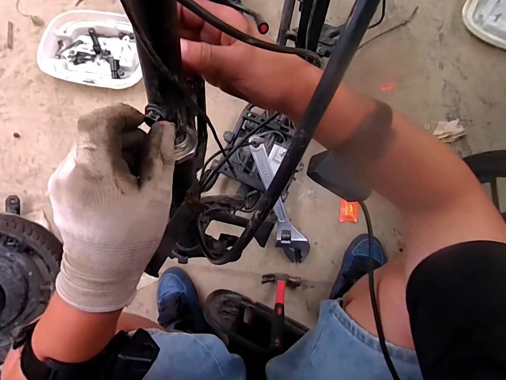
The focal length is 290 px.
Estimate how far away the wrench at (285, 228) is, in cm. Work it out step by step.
Edge pixels: (259, 136), (293, 262)
Actual size across the view ≈ 35.9 cm
Apparent size = √((293 - 259)² + (262 - 136)²) = 131 px
Distance = focal length × actual size / apparent size = 290 × 35.9 / 131 = 79.5 cm
